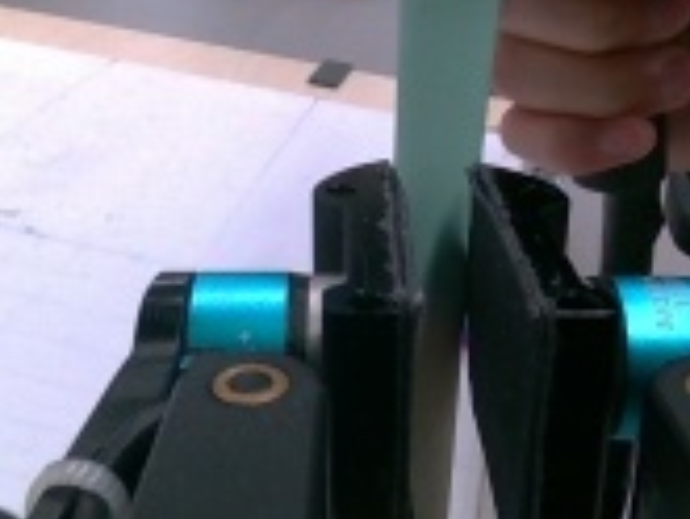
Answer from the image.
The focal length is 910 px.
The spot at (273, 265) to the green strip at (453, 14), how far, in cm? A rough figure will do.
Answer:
28
